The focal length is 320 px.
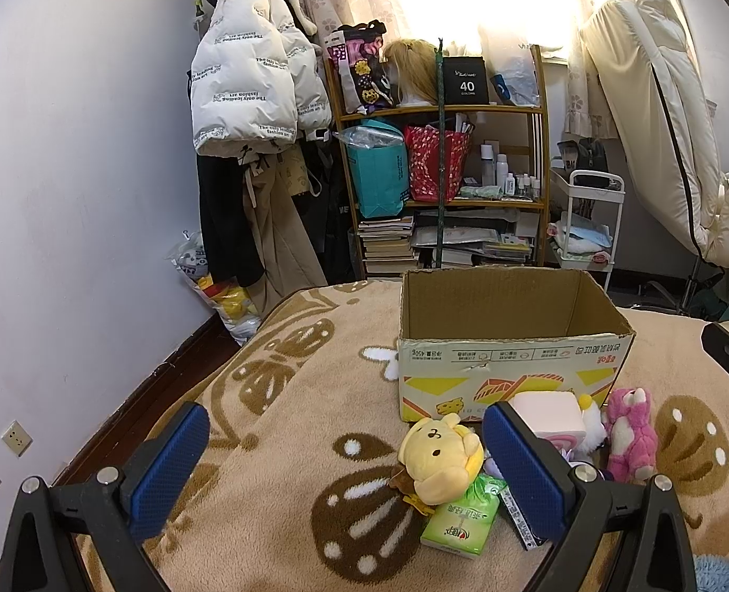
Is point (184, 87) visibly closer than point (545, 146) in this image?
No

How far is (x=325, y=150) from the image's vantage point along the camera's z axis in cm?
117.4

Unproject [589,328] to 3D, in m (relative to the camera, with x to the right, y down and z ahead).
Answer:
(0.281, 0.037, 0.332)

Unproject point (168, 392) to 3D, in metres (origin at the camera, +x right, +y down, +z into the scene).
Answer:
(-0.751, 0.368, 1.046)

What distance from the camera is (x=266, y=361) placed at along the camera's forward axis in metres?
0.47

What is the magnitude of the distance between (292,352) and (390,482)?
273 mm

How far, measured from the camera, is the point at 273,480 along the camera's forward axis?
11.17 inches

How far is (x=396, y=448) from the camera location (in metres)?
0.30

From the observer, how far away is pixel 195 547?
0.21m

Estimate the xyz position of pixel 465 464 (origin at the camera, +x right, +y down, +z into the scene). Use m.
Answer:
(0.080, 0.128, 0.218)

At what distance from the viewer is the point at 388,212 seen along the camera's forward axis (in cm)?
107.2

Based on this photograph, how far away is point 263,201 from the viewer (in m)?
1.02

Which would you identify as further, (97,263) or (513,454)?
(97,263)

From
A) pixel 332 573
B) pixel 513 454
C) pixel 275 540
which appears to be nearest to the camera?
pixel 513 454

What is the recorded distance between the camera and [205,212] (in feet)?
3.17

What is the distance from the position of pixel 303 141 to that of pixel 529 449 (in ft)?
3.99

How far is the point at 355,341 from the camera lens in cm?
46.9

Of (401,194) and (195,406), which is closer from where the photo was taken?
(195,406)

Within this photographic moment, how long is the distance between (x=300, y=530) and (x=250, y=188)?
0.98m

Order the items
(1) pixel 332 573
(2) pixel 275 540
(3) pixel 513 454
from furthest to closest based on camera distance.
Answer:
(2) pixel 275 540 > (1) pixel 332 573 > (3) pixel 513 454

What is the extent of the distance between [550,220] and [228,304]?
1225 millimetres

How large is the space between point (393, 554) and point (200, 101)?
3.063 ft

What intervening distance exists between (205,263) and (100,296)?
0.40 m
